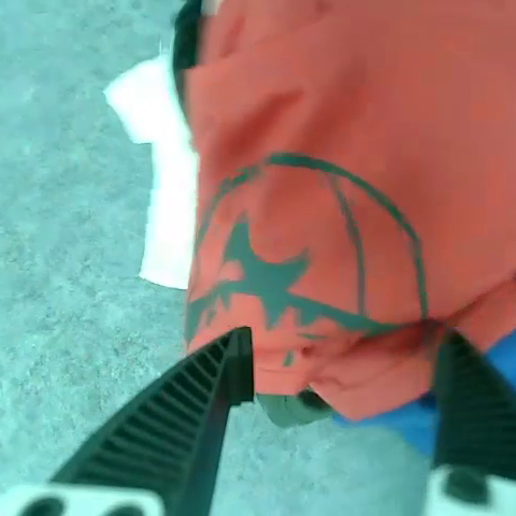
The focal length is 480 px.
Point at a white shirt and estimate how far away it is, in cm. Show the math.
Pixel: (165, 195)
Edge pixels: (138, 63), (183, 290)
Size in pixels = √((183 - 138)² + (290 - 63)²) = 231 px
Real size ≈ 13.0 cm
Distance = focal length × real size / size in pixels = 480 × 13.0 / 231 = 27.0 cm
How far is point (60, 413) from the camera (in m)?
0.286
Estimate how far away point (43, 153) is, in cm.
28.3
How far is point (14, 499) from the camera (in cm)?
7.2
